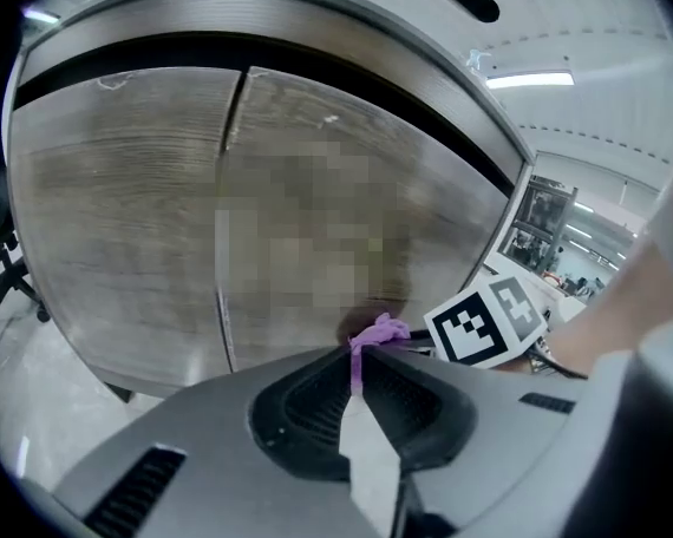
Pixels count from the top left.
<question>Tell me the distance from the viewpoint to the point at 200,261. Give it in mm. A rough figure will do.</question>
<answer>That's 151 mm.</answer>
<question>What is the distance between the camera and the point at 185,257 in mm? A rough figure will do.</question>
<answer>The point at 185,257 sits about 145 mm away.</answer>
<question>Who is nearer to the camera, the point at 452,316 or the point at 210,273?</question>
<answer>The point at 452,316, it seems.</answer>
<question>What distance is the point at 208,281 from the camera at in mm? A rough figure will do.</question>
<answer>The depth is 164 mm.</answer>
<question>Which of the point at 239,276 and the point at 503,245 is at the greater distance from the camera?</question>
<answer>The point at 503,245 is deeper.</answer>
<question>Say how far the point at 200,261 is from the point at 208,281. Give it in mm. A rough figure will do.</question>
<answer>Close to 24 mm.</answer>
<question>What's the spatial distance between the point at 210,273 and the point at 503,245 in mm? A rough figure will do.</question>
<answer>Close to 4080 mm.</answer>
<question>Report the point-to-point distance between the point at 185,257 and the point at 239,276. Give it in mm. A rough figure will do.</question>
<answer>Around 55 mm, point to point.</answer>
